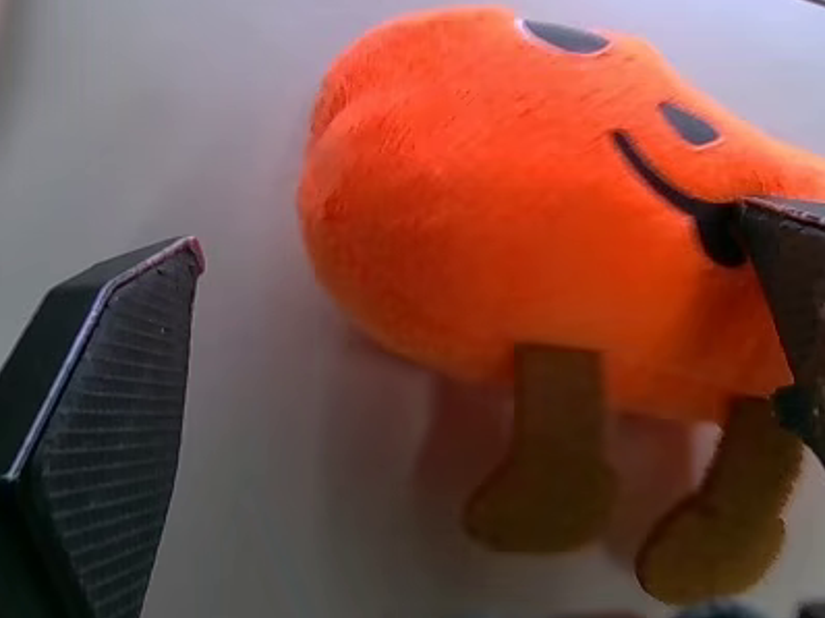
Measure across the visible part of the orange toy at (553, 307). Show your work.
Physical size ≈ 7.6 cm
Endpoints: (476, 540), (642, 42)
Size in pixels = √((642 − 476)² + (540 − 42)²) = 525 px
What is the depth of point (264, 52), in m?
0.165
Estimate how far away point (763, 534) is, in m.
0.112
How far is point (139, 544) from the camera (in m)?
0.078
